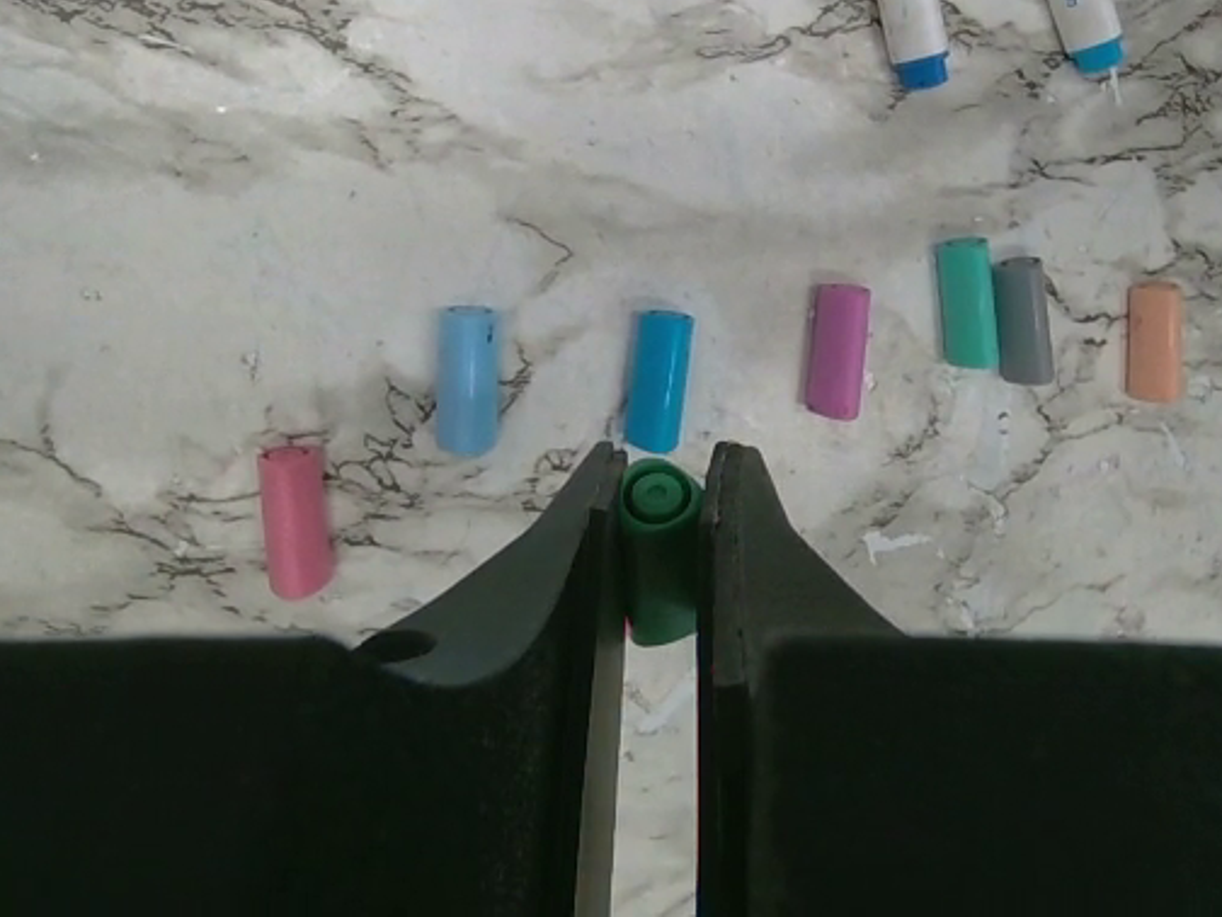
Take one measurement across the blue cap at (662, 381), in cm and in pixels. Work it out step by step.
Physical size ≈ 1.3 cm
Edge pixels: (630, 377), (688, 385)
Apparent size = √((688 - 630)² + (385 - 377)²) = 59 px
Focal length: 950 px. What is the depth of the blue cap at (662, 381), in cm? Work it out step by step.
Depth = focal length × physical size / apparent size = 950 × 1.3 / 59 = 20.9 cm
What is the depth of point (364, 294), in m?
0.197
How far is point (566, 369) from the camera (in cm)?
21.2
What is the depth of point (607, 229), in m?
0.207
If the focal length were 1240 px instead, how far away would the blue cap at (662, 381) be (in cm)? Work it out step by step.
Depth = focal length × physical size / apparent size = 1240 × 1.3 / 59 = 27.3 cm
